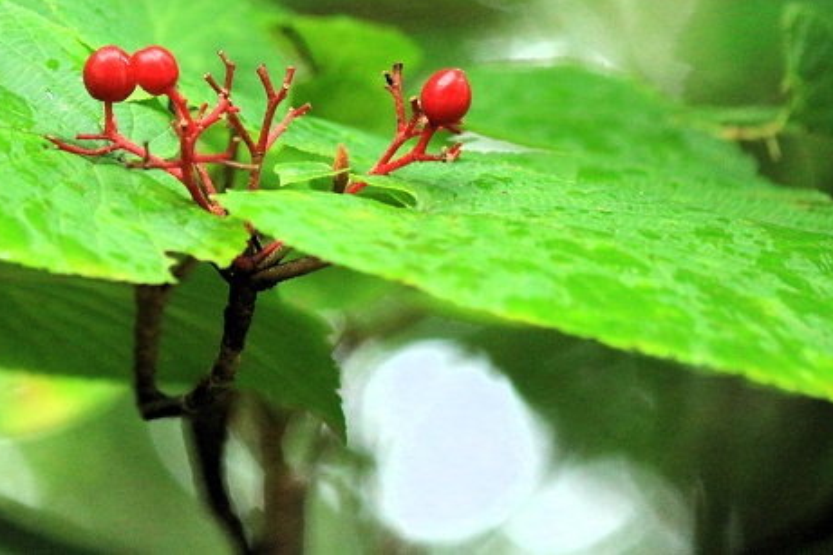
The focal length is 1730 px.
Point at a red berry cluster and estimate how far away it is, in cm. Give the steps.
Position in the image: (190, 122)
Edges: (49, 136), (458, 125)
Apparent size = sqrt((458 - 49)^2 + (136 - 125)^2) = 409 px
Physical size ≈ 6.4 cm
Distance from the camera = focal length * physical size / apparent size = 1730 * 6.4 / 409 = 27.1 cm
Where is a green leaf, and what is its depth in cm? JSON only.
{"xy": [64, 322], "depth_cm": 33.3}
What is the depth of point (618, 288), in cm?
23.3
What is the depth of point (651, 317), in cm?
22.7
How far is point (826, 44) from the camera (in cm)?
35.7
